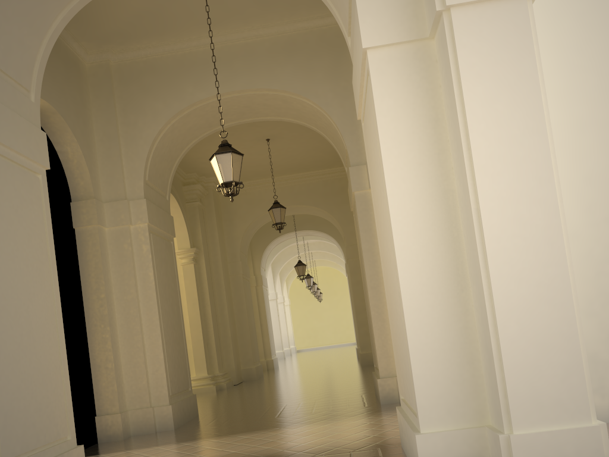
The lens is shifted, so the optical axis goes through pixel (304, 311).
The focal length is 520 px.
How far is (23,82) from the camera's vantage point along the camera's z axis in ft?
18.5

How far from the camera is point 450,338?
4.16 m

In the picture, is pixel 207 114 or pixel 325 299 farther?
pixel 325 299

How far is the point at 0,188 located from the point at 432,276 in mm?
4171

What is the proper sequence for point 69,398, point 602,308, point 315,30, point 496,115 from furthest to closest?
point 315,30, point 69,398, point 602,308, point 496,115

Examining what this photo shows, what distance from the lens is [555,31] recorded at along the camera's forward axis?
18.2 feet

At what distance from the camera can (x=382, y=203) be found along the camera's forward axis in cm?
470

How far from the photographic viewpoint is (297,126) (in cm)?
1332

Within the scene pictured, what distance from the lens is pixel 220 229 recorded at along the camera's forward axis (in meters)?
17.0

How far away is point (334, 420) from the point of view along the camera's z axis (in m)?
7.64

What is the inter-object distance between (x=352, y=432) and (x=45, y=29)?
19.3ft

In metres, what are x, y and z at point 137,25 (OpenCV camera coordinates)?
(-2.70, -4.61, 8.40)

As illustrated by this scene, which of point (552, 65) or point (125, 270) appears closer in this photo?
point (552, 65)

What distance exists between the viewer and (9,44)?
535cm

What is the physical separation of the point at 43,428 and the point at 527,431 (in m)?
4.47

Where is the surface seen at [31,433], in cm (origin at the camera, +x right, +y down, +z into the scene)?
(-263, 117, 501)

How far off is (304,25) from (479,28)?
592 centimetres

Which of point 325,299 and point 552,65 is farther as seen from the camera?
point 325,299

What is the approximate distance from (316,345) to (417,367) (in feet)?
131

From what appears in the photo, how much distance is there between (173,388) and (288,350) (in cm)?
2550

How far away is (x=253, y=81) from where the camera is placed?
896cm

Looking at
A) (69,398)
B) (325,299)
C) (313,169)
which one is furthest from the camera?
(325,299)

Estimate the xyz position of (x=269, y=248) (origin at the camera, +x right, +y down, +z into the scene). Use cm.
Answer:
(-151, -274, 2263)
